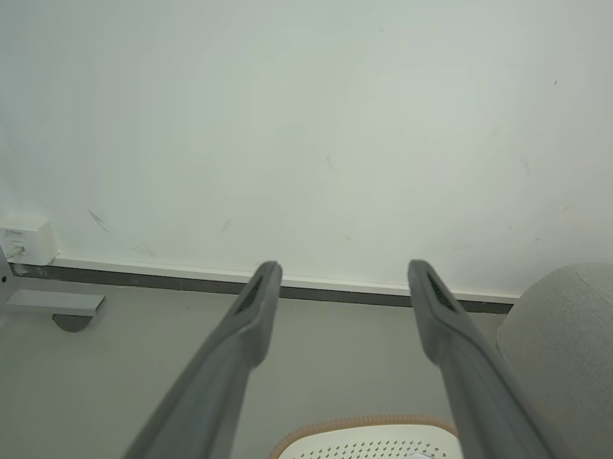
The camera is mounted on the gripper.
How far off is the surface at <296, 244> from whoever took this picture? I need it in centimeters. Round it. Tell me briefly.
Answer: The depth at the surface at <296, 244> is 75 cm.
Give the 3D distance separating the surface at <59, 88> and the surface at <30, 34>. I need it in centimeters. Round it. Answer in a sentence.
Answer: A string stretched from the surface at <59, 88> to the surface at <30, 34> would measure 9 cm.
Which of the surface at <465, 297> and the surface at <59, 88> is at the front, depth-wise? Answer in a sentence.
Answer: Of the surface at <465, 297> and the surface at <59, 88>, the shallower in depth is the surface at <59, 88>.
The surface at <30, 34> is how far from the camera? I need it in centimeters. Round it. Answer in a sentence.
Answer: Looking through the camera, the surface at <30, 34> is about 55 cm away.
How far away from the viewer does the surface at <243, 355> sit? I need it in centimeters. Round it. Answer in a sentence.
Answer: The photo places the surface at <243, 355> at a depth of 8 cm.
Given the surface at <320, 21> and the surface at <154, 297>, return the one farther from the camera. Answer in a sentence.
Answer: Between the surface at <320, 21> and the surface at <154, 297>, the one lying at greater depth is the surface at <154, 297>.
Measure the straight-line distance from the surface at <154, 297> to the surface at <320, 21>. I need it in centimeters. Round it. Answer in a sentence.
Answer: The Euclidean distance from the surface at <154, 297> to the surface at <320, 21> measures 69 cm.
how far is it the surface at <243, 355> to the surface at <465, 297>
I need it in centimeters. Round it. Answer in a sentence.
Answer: Going straight from the surface at <243, 355> to the surface at <465, 297> covers 89 cm.
